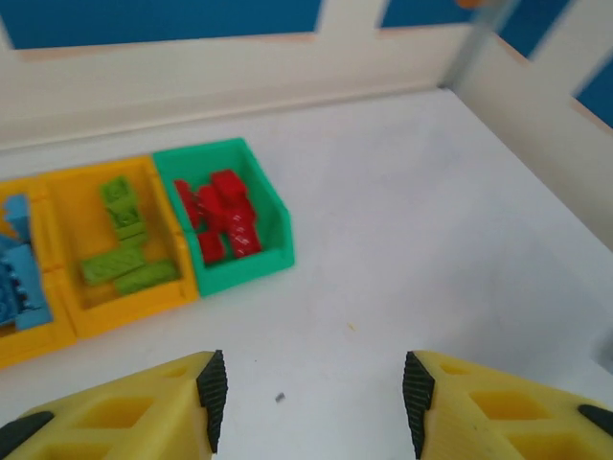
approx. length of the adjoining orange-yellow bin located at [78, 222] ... 18.1 cm
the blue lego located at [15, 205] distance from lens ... 38.9 cm
